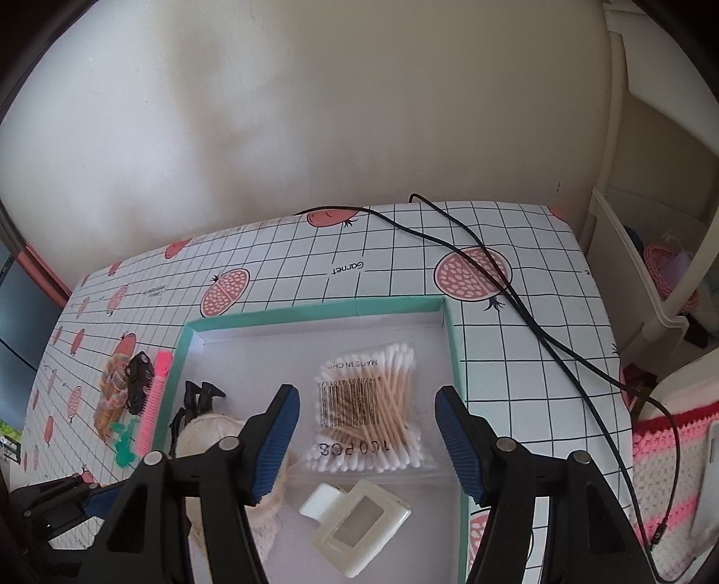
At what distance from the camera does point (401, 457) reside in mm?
129

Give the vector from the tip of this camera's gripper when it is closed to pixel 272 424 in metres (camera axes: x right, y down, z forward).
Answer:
(-0.033, 0.001, -0.042)

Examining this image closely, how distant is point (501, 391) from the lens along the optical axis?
0.160 m

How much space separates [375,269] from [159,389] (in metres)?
0.227

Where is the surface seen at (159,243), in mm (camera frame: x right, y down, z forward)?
(-464, -167, 487)

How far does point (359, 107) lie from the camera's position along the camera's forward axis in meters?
0.256

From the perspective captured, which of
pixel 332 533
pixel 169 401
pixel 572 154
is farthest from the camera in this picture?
pixel 572 154

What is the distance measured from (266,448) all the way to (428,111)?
34.2 cm

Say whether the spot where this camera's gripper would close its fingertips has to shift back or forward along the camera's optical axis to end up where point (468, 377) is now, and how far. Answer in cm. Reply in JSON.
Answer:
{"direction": "forward", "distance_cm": 4.3}

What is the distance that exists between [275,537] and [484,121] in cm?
43.5

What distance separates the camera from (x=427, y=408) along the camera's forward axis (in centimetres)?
16.4

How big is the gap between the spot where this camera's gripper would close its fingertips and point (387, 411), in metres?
0.021

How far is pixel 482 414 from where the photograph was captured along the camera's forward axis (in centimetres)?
15.5

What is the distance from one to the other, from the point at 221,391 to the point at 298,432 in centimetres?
7.3

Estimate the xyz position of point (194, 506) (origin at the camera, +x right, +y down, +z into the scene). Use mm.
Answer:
(-95, 107, 105)

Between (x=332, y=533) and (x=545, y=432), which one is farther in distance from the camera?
(x=545, y=432)

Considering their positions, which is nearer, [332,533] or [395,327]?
[332,533]

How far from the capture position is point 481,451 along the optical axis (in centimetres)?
7.2

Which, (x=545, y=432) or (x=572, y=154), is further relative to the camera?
(x=572, y=154)

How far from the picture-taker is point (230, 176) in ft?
1.156

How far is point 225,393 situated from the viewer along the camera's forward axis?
20.1 centimetres

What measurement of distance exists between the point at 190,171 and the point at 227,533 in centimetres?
48.6

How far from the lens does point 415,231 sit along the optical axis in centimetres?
25.4

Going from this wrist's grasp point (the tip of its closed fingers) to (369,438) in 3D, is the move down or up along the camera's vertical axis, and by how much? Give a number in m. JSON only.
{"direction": "down", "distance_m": 0.027}

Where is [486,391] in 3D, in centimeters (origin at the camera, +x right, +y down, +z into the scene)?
(8.0, 4.9, 16.3)

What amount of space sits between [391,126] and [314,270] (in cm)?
20.0

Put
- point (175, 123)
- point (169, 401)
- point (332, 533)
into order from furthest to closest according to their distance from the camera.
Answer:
point (175, 123), point (169, 401), point (332, 533)
